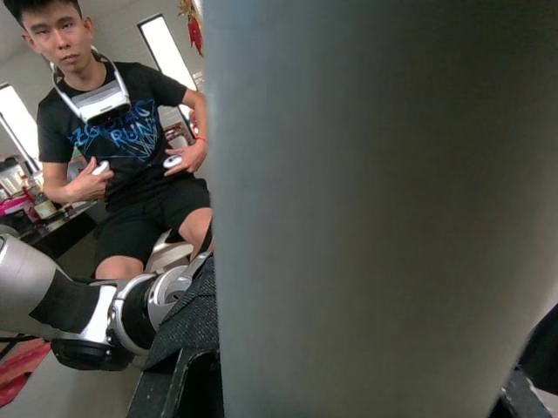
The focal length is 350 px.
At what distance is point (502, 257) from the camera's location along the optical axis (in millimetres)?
51

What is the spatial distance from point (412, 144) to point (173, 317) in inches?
2.32

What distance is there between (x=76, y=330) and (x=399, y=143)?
13.87 inches

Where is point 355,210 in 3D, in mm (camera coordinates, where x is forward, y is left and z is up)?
(50, -11, -1)

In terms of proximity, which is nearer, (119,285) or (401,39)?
(401,39)

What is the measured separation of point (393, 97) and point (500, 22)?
0.015 m

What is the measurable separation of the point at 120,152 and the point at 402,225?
1318mm

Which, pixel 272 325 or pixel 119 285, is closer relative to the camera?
pixel 272 325

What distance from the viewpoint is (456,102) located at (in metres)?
0.045

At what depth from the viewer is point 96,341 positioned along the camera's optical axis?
0.315m

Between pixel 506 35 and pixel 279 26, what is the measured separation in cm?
2.9

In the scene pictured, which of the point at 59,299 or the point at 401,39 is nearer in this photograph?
the point at 401,39

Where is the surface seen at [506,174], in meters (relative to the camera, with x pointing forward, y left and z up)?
(0.047, -0.031, 0.004)

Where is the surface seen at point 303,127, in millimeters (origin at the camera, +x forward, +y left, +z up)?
(49, -4, 11)

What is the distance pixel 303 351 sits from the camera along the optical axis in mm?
58

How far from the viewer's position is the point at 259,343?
60 millimetres

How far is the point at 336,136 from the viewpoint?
0.048 m

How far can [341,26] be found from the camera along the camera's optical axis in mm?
45

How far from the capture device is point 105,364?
1.054 feet

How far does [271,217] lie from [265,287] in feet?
0.041

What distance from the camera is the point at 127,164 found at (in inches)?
48.34
